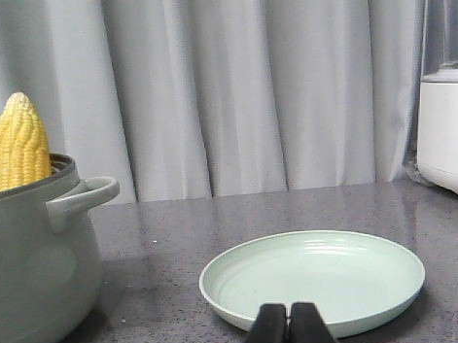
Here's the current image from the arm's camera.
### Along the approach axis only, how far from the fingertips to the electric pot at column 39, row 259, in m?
0.210 metres

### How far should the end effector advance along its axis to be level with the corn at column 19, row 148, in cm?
30.2 centimetres

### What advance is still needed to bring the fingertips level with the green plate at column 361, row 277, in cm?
30.9 centimetres

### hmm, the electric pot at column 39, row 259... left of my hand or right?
left

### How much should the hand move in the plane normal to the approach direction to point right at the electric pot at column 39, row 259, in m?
left by 0.174 metres, then down by 0.078 metres

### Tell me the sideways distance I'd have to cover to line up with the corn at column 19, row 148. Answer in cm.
left by 22.2 centimetres

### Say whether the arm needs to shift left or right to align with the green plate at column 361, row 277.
right

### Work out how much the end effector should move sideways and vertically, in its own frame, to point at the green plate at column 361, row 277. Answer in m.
right by 0.072 metres, then down by 0.147 metres

